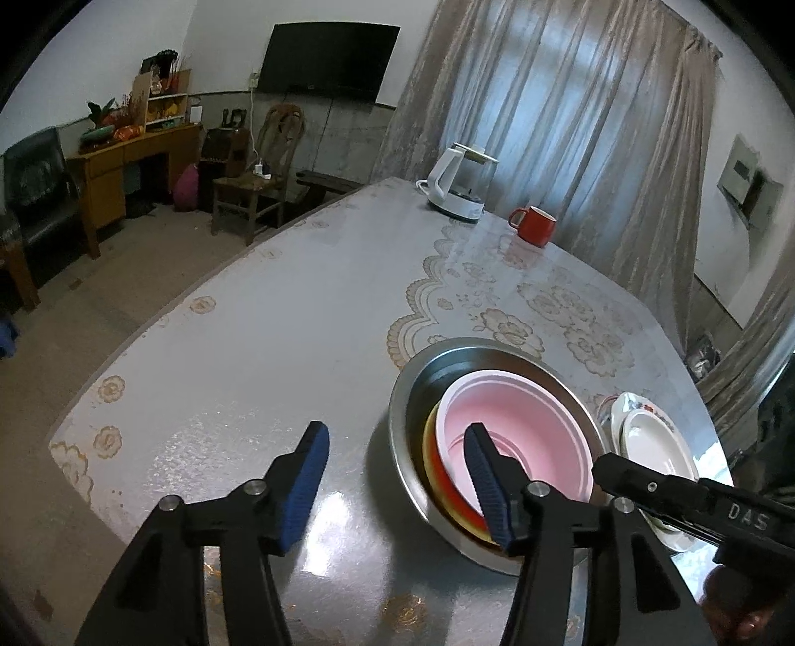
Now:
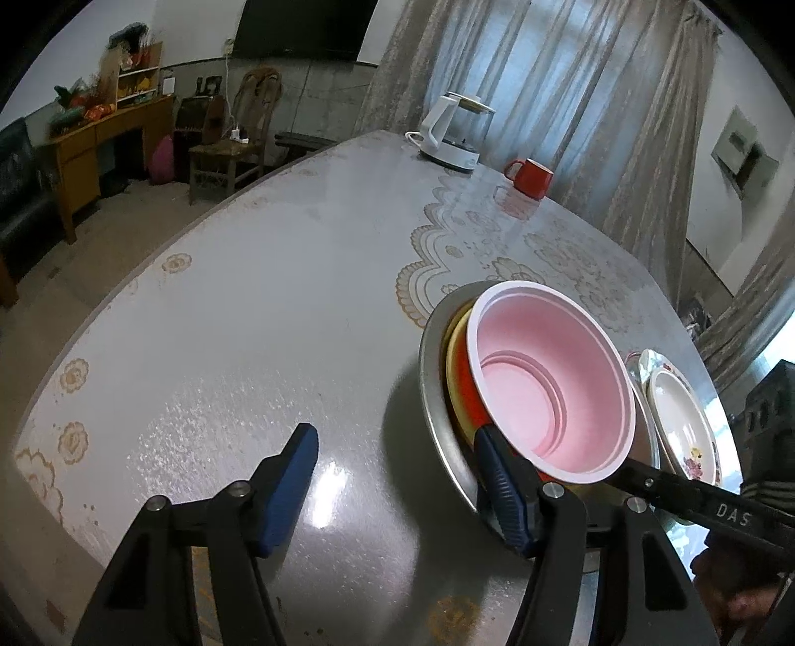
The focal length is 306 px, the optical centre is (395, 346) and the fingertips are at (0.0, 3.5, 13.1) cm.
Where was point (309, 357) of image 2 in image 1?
[308, 393]
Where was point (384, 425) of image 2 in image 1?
[367, 457]
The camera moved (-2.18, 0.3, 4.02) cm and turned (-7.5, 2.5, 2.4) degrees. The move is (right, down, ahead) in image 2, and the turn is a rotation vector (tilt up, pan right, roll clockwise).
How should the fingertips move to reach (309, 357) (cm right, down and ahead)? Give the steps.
Match in image 1: (308, 393)
Lens distortion: too large to triangulate
Depth ≈ 17.6 cm
Right of the camera ≈ -5.1 cm
Down from the camera ≈ 0.6 cm
Offset = (right, down, depth) − fingertips = (-5.1, 0.6, 17.6) − (0.0, 3.5, 13.1) = (-5.1, -2.9, 4.5) cm
Is that point where the fingertips would close? no
